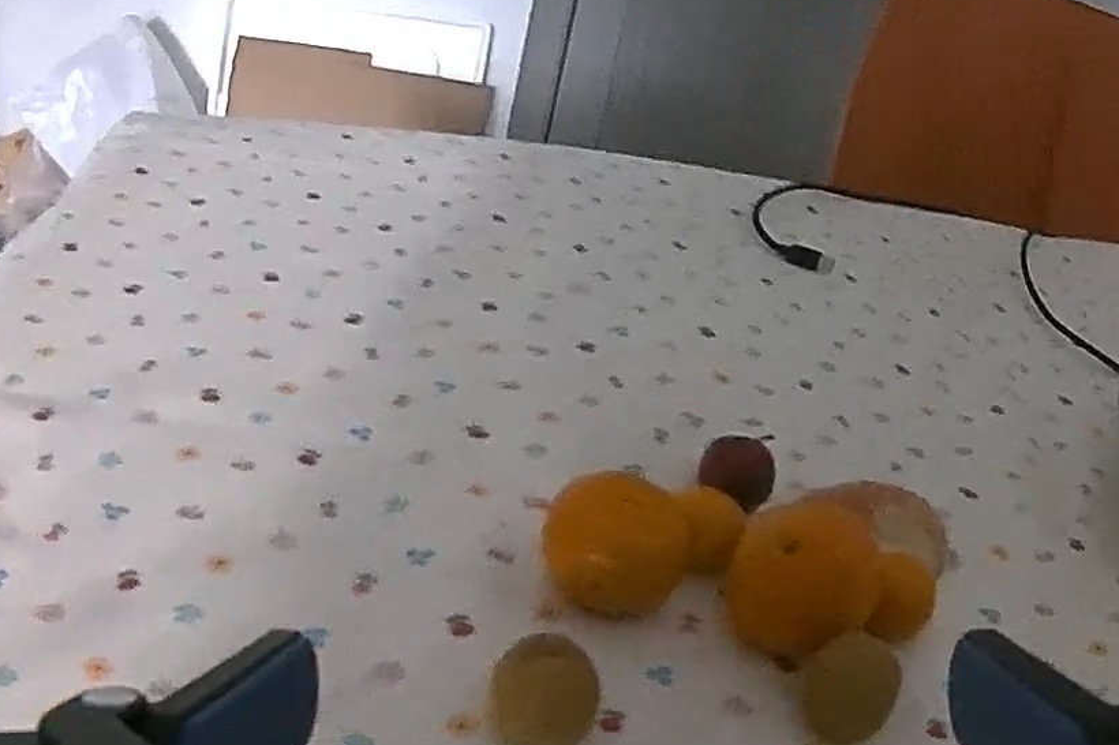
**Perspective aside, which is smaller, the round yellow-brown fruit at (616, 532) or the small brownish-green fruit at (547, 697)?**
the small brownish-green fruit

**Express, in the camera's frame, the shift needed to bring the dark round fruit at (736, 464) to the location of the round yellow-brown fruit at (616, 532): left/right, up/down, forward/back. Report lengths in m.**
left by 0.037 meters, then down by 0.014 meters, then back by 0.062 meters

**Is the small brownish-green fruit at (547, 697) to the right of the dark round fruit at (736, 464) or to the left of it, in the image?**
left

